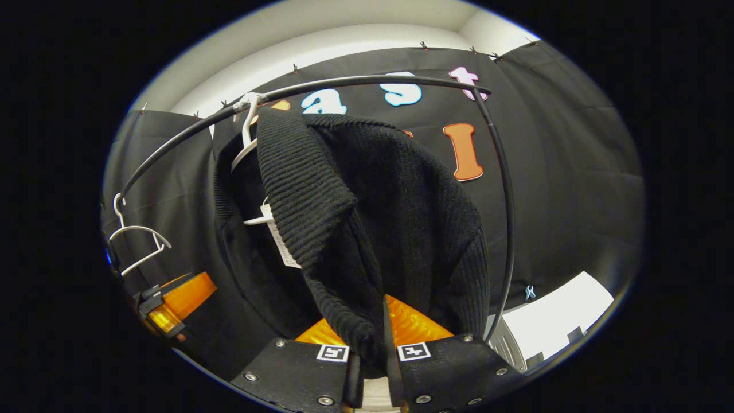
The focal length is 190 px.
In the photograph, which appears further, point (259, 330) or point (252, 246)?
point (259, 330)

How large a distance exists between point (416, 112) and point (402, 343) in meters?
0.98

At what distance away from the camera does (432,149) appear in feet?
2.67

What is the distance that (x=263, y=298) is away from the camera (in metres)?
0.19

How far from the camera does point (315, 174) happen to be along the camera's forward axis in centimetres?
8.7

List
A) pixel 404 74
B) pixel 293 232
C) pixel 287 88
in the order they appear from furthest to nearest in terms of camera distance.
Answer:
pixel 404 74 > pixel 287 88 > pixel 293 232

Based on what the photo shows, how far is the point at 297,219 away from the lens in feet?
0.26

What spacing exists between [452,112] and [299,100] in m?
0.84

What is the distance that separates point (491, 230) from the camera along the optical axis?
0.87 metres

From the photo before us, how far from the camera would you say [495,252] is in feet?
2.90

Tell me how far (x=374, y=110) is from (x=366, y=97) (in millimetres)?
103

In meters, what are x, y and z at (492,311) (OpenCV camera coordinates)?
(0.918, 0.846, 0.933)

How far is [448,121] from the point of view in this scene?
2.543 feet

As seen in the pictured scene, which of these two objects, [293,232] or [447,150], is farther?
[447,150]

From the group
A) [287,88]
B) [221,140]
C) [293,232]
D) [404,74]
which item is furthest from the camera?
[221,140]

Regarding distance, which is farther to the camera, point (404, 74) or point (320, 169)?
point (404, 74)

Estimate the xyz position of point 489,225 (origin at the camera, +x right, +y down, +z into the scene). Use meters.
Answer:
(0.675, 0.094, 0.867)

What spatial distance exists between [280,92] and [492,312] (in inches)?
65.60

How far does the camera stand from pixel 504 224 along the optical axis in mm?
856

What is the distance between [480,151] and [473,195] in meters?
0.27

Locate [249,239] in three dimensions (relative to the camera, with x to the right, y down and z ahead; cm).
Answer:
(-15.5, 4.2, 20.0)

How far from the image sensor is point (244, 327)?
66.5cm

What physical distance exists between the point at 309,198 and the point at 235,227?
17.6cm
